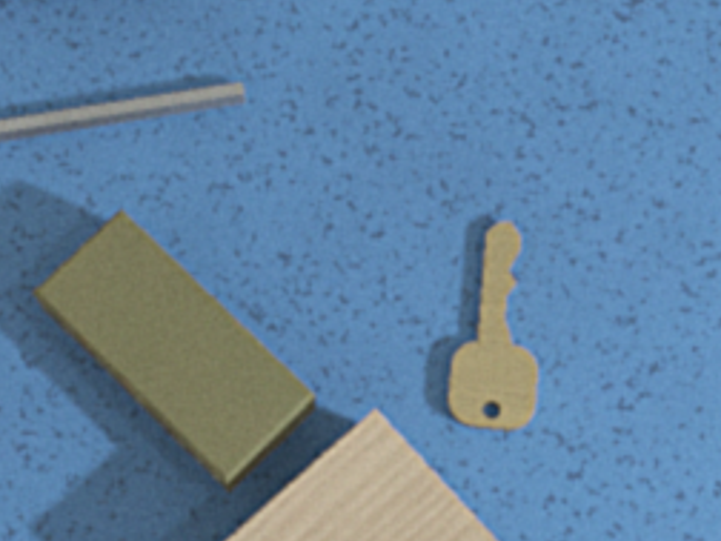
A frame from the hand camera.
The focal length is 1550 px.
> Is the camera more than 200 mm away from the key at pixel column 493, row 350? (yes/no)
Yes
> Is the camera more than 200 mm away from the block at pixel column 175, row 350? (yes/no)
Yes
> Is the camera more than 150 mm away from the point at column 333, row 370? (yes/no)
Yes
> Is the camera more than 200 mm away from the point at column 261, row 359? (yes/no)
Yes
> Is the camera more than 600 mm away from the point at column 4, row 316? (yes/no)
No
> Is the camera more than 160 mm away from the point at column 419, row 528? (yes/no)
Yes
